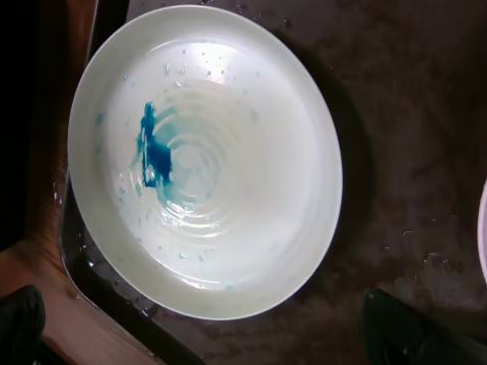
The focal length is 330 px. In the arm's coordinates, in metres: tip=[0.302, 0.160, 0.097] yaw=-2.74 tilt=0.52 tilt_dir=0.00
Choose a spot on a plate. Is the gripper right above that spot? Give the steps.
Plate: at (203, 151)
Where the gripper would land: (288, 206)
Gap right in the image ≈ -0.055 m
Gap up in the image ≈ 0.027 m
Image right, in the arm's axes = (cos(yaw), sin(yaw)) = (cos(-2.74), sin(-2.74)) = (-0.920, -0.391)
Image up, in the arm's axes = (-sin(yaw), cos(yaw)) = (0.391, -0.920)
Move = gap right × image right + gap up × image up = -0.055 × (-0.920, -0.391) + 0.027 × (0.391, -0.920) = (0.061, -0.003) m
Target = tip + move = (0.302, 0.160) + (0.061, -0.003) = (0.363, 0.157) m
Distance to move = √(0.061² + (-0.003)²) = 0.061 m
Lined up (within 0.02 m)? 0.061 ≥ 0.02, so no
